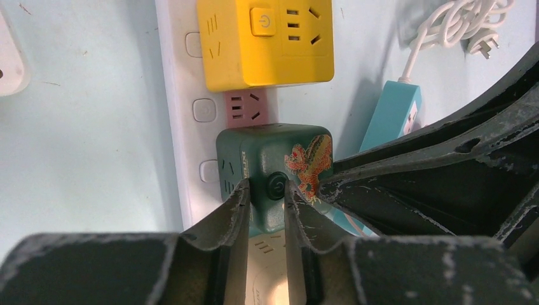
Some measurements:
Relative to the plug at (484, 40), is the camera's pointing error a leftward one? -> yes
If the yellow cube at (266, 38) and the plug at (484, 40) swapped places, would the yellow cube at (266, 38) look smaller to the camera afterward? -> yes
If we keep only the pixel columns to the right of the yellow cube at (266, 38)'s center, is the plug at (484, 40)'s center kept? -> yes
